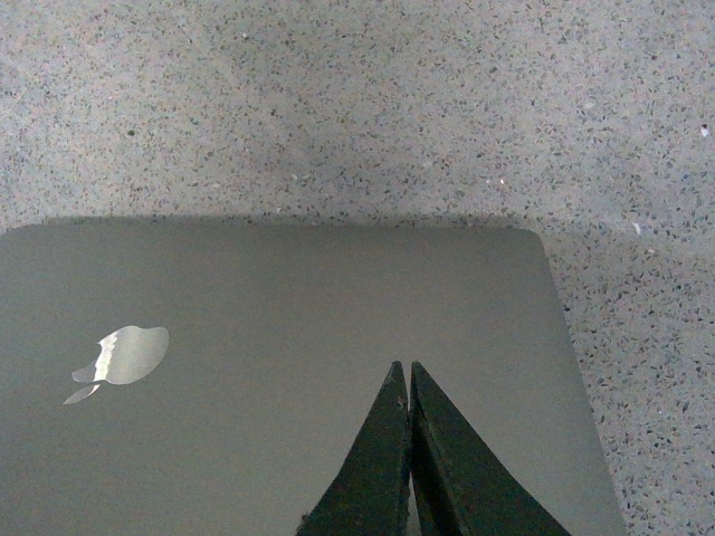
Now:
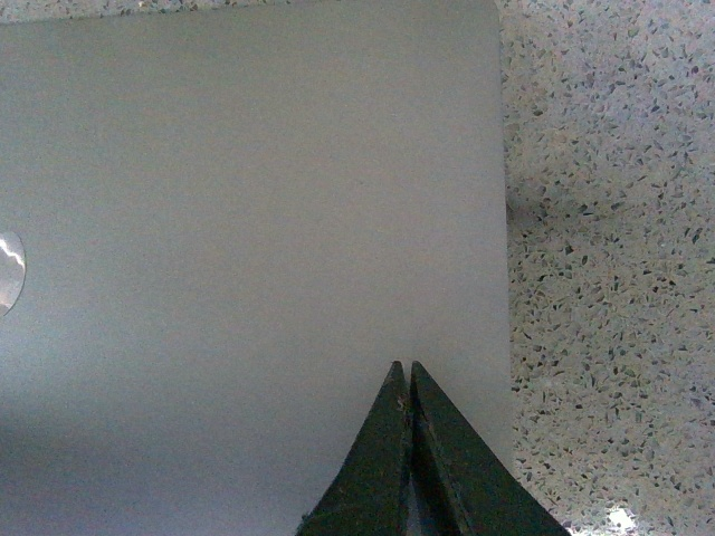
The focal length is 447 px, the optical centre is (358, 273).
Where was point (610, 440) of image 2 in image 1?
out of view
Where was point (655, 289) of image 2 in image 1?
[656, 447]
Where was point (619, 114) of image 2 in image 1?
[625, 315]
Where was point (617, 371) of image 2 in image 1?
[629, 508]
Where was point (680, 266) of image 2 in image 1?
[674, 431]
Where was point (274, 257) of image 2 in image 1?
hidden
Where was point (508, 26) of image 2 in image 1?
[545, 247]
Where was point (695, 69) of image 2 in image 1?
[678, 288]
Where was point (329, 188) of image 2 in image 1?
hidden
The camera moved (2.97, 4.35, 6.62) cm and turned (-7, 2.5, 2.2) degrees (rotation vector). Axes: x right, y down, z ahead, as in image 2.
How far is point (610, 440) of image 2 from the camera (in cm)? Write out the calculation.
Match in image 1: out of view, so can't triangulate
Depth ~ 15.1 cm
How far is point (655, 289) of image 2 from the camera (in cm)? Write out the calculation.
Match in image 1: (656, 447)
Lens distortion: small
Without the rotation = (656, 447) rotated by (7, -2.5, -2.2) degrees = (623, 373)
Disparity in y = 373 - 289 = 84 px
Pixels from centre = 373 - 273 = 100 px
Depth = (focal length * move down - pixels from centre * move ahead) / disparity = (447 * 4.35 - 100 * 6.62) / 84 = (1944.45 - 662) / 84 = 1282.45 / 84 = 15.3 cm
